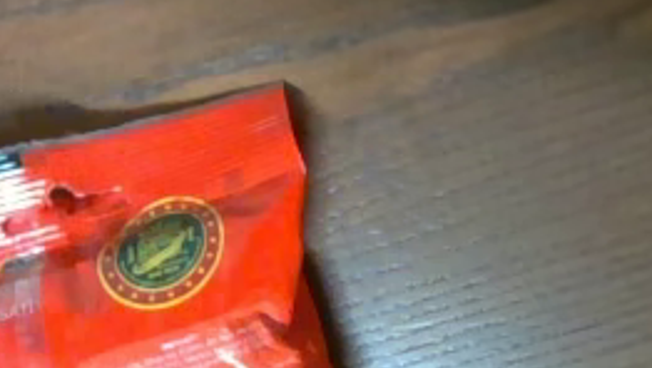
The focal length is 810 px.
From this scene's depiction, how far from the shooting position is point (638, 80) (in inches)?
7.60

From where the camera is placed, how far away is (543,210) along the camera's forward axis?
199 millimetres

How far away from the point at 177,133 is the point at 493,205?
3.12 inches

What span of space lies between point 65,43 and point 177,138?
1.59 inches

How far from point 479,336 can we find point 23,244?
112mm

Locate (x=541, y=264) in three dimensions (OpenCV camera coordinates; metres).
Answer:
(0.055, 0.021, 0.200)

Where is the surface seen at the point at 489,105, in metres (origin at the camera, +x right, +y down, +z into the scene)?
(0.041, -0.020, 0.199)

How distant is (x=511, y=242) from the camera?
0.659 feet

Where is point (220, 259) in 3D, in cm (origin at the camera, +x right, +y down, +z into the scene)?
(-2.3, 1.7, 18.3)

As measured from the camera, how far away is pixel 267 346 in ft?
0.590

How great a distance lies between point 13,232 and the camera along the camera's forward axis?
198mm

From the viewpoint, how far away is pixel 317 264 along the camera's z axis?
20.9 centimetres

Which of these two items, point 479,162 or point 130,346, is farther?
point 479,162

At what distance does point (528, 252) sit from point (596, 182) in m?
0.024

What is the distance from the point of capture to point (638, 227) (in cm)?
19.6

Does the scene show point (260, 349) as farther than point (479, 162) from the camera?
No

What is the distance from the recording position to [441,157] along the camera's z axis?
202mm

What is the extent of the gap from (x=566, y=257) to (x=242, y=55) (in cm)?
9.6

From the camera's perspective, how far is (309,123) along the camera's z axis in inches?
8.10
